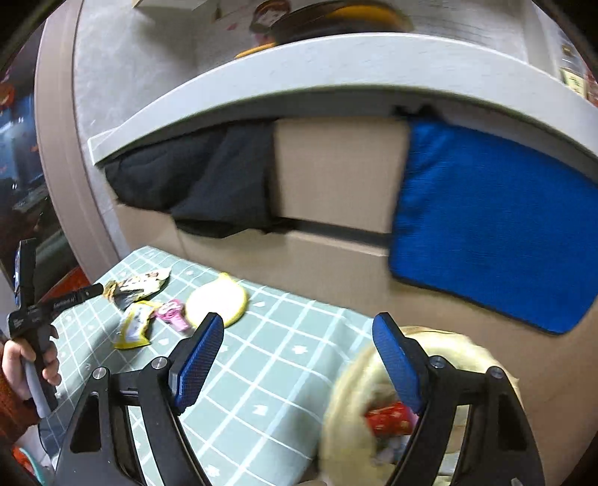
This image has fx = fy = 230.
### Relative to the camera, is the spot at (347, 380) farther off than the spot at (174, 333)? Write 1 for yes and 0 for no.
0

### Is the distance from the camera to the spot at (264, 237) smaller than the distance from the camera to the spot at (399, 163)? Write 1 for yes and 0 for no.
0

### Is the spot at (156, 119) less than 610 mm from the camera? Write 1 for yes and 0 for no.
1

